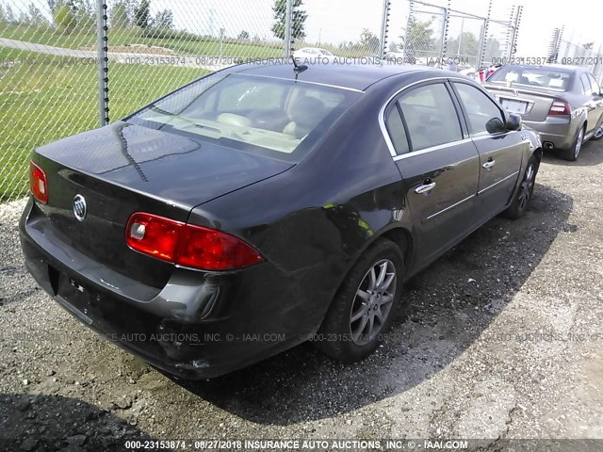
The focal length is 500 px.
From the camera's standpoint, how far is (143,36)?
6.09m

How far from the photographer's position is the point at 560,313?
11.8ft

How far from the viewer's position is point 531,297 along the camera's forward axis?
150 inches

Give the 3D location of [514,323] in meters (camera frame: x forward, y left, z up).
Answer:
(3.42, -1.45, -0.66)

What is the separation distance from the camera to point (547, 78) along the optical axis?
854cm

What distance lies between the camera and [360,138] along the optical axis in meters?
2.70

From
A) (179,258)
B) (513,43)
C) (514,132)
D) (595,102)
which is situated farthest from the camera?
(513,43)

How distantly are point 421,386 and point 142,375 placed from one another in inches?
59.0

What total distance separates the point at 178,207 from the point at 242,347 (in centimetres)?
65

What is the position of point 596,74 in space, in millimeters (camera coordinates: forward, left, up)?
(23953, -14056, 7196)

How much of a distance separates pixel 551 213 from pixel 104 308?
16.7 feet

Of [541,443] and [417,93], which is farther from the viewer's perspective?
[417,93]

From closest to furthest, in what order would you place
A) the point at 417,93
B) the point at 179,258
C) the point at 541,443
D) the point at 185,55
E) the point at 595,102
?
1. the point at 179,258
2. the point at 541,443
3. the point at 417,93
4. the point at 185,55
5. the point at 595,102

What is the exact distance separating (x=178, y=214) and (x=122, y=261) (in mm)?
399

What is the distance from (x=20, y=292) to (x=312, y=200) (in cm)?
226

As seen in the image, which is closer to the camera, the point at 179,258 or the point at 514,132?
the point at 179,258

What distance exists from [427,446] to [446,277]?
188cm

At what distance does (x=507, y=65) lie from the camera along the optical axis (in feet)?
29.9

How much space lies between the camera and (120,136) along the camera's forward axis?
2.78 m

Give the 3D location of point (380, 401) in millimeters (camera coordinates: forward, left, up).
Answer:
(2600, -406, -907)

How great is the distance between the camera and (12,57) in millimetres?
5594

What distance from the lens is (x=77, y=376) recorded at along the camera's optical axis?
8.61 feet

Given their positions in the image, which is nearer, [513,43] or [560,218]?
[560,218]
